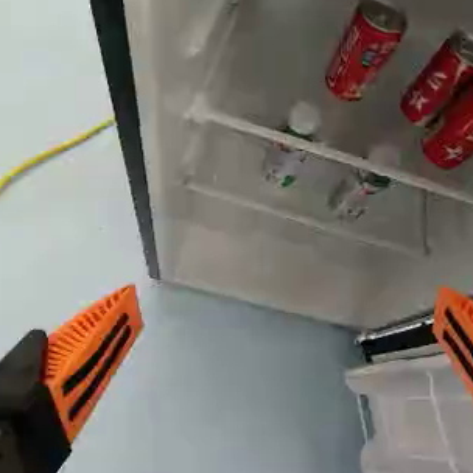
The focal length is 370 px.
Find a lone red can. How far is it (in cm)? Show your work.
Location: (367, 49)
Opposite edges: (341, 40), (384, 61)
Apparent size = √((384 − 341)² + (61 − 40)²) = 48 px
Actual size ≈ 5.3 cm
Distance from the camera = focal length × actual size / apparent size = 370 × 5.3 / 48 = 40.9 cm
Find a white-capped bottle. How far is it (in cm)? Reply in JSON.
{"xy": [285, 165], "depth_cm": 54.3}
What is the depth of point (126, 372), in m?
0.606
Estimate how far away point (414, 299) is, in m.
0.606
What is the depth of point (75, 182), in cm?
72.0
